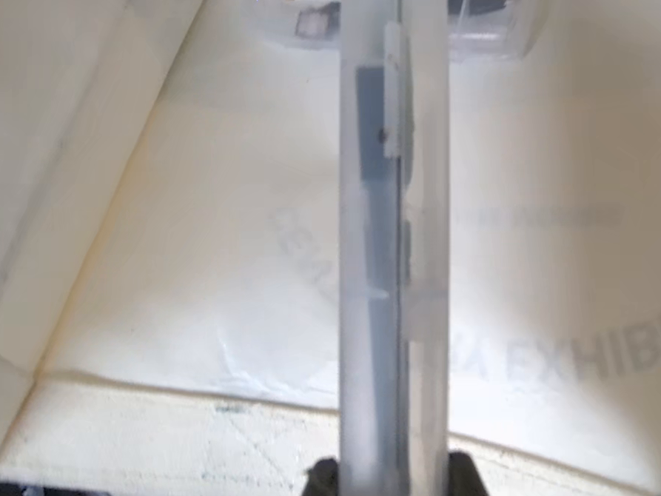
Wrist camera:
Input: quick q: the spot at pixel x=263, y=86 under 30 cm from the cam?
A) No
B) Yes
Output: B
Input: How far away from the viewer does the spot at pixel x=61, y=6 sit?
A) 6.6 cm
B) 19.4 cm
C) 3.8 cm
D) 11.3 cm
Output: B
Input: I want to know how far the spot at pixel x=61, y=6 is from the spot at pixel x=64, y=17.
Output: 0.4 cm
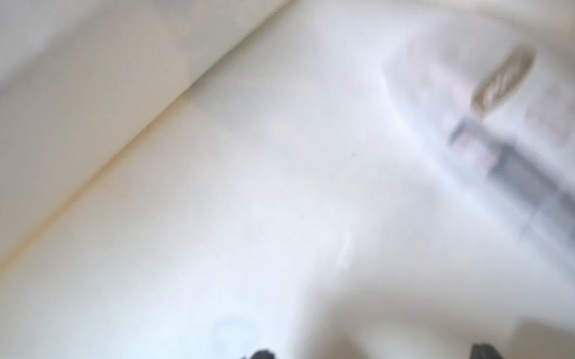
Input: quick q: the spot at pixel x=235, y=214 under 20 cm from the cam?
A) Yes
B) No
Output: A
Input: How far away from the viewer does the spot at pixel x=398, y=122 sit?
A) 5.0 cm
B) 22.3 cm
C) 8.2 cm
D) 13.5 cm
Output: D
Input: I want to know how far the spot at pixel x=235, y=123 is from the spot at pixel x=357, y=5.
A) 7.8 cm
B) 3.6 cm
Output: A
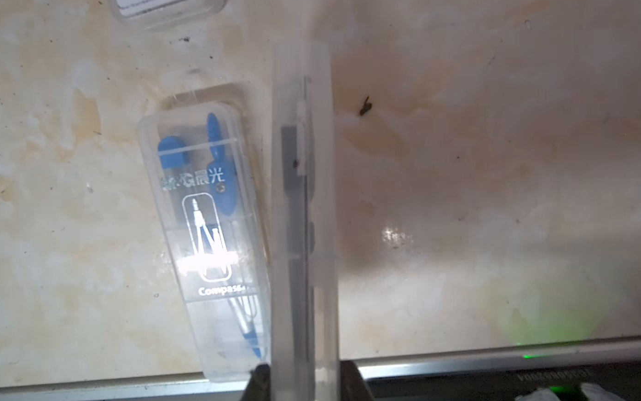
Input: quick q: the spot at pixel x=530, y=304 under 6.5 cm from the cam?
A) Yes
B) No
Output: B
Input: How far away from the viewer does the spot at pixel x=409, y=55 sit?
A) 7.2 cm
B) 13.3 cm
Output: B
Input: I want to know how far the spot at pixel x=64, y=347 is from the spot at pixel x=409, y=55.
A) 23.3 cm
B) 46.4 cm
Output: A
